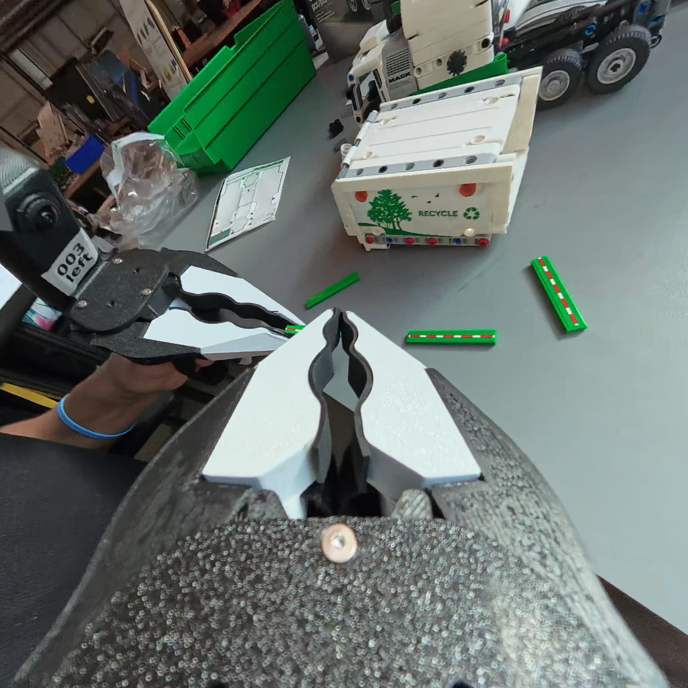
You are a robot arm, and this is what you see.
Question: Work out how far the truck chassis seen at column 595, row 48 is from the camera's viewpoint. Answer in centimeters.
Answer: 18.7 centimeters

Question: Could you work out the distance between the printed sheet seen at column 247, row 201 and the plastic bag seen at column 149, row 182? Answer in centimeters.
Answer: 29.2 centimeters

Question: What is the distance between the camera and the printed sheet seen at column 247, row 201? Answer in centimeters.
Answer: 39.3 centimeters

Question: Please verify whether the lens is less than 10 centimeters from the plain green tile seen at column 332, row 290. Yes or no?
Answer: no

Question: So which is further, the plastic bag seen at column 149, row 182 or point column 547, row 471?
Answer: the plastic bag seen at column 149, row 182

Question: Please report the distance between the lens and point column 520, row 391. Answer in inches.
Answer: 5.4 inches

